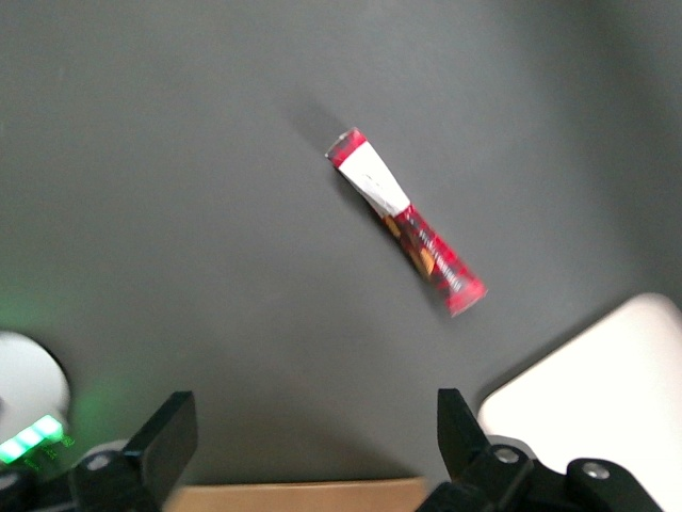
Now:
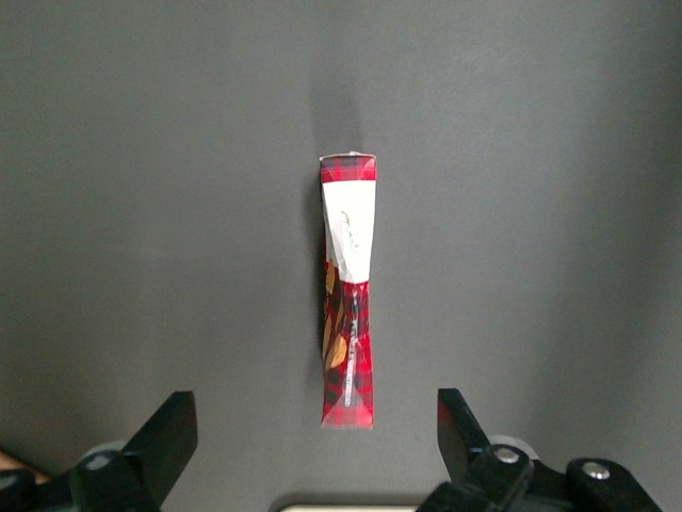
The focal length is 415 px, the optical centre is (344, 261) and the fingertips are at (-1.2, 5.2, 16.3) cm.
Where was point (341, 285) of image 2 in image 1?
[398, 220]
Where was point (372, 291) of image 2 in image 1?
[421, 210]
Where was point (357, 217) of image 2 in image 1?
[372, 170]
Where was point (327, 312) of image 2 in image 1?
[407, 248]
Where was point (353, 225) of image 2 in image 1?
[374, 177]
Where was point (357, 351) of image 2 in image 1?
[438, 249]
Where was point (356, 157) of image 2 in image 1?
[346, 137]
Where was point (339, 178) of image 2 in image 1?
[345, 157]
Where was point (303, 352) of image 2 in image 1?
[410, 283]
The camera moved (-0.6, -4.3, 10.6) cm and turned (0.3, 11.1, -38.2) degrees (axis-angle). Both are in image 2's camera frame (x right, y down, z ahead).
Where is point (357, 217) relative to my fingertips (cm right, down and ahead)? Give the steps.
In image 1: (372, 170)
Lens distortion: small
With the camera's turn undone = (372, 170) rotated by (-0.3, -11.1, 38.2) degrees = (347, 184)
Parallax in y = 184 - 217 = -33 px
Pixels from centre = 184 - 261 = -77 px
Depth = (focal length · move down - pixels from centre · move ahead) / parallax = (415 · (-4.3) - (-77) · 10.6) / (-33) = (-1784.5 - (-816.2)) / (-33) = -968.3 / (-33) = 29.3 cm
Right of the camera = (x - centre x) · depth / focal length = (357 - 344) · 29.3 / 415 = 0.9 cm
Down from the camera = (y - centre y) · depth / focal length = (217 - 261) · 29.3 / 415 = -3.1 cm
Offset = (right, down, depth) - fingertips = (0.9, -3.1, 29.3) - (-1.2, 5.2, 16.3) = (2.1, -8.3, 13.0) cm
Would the fingertips close on that exact spot? no
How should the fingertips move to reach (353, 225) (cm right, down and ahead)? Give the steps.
In image 1: (374, 177)
Lens distortion: small
With the camera's turn undone = (374, 177) rotated by (-0.3, -11.1, 38.2) degrees = (344, 190)
Parallax in y = 190 - 225 = -35 px
Pixels from centre = 190 - 261 = -71 px
Depth = (focal length · move down - pixels from centre · move ahead) / parallax = (415 · (-4.3) - (-71) · 10.6) / (-35) = (-1784.5 - (-752.6)) / (-35) = -1031.9 / (-35) = 29.5 cm
Right of the camera = (x - centre x) · depth / focal length = (353 - 344) · 29.5 / 415 = 0.6 cm
Down from the camera = (y - centre y) · depth / focal length = (225 - 261) · 29.5 / 415 = -2.6 cm
Offset = (right, down, depth) - fingertips = (0.6, -2.6, 29.5) - (-1.2, 5.2, 16.3) = (1.8, -7.8, 13.2) cm
Would the fingertips close on that exact spot? no
